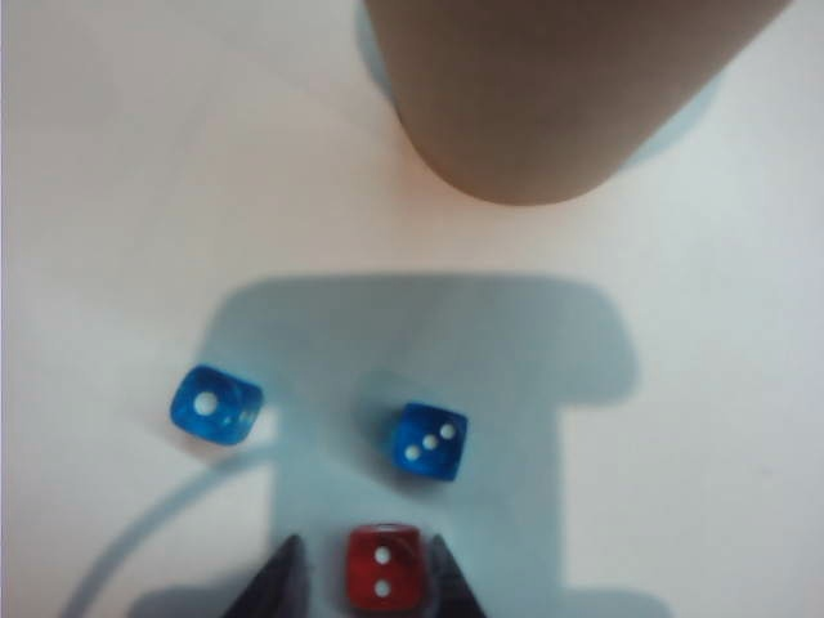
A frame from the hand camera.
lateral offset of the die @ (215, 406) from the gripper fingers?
left: 3 centimetres
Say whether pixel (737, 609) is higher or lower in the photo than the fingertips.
lower
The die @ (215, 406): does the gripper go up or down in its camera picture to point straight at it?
up
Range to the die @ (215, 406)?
~10 centimetres
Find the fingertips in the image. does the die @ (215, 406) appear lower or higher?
higher
